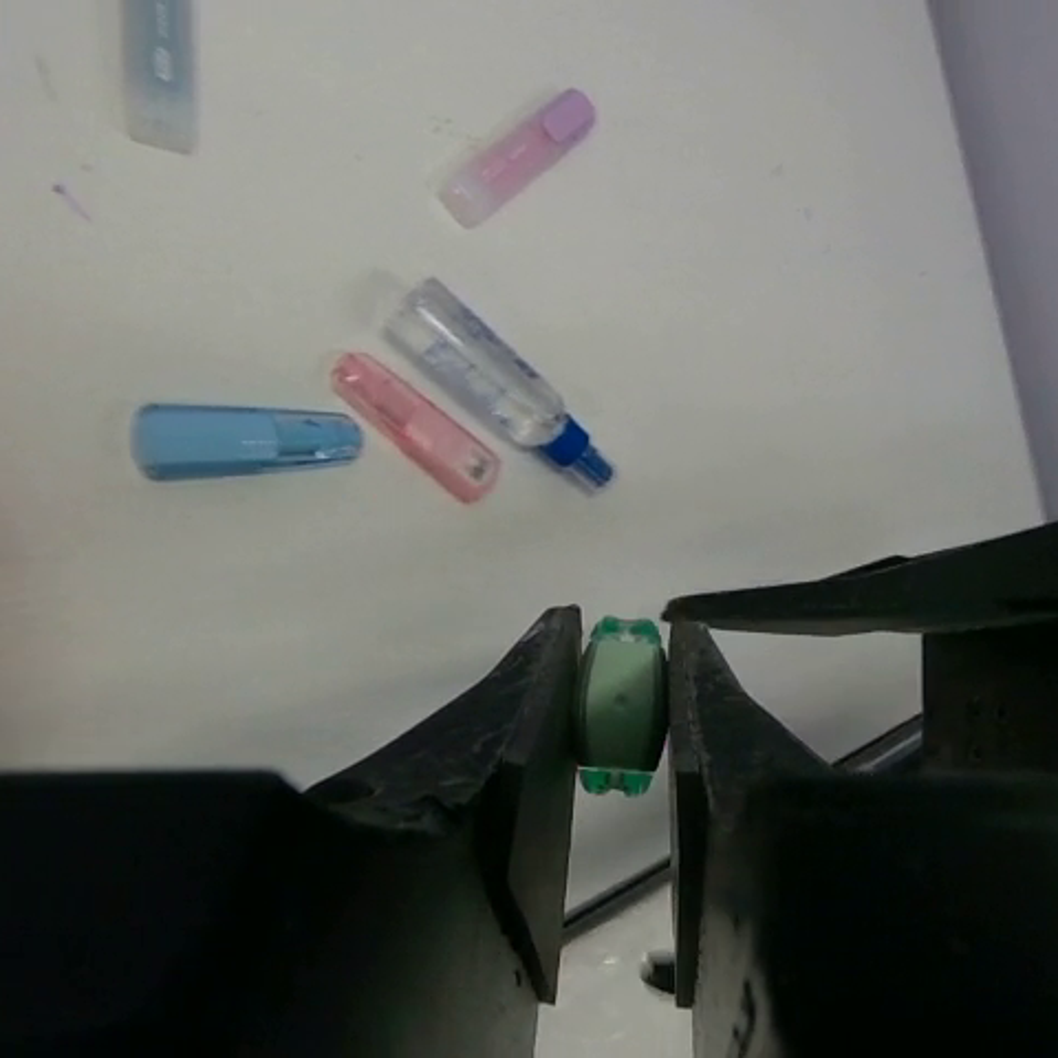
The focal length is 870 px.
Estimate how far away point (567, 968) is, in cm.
39.9
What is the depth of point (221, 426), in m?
0.32
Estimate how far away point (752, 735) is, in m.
0.09
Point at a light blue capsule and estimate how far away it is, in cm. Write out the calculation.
Location: (245, 435)
Opposite edges: (133, 443), (362, 443)
Size in the image = 362 − 133 = 229 px
Actual size ≈ 8.5 cm
Depth = focal length × actual size / size in the image = 870 × 8.5 / 229 = 32.3 cm
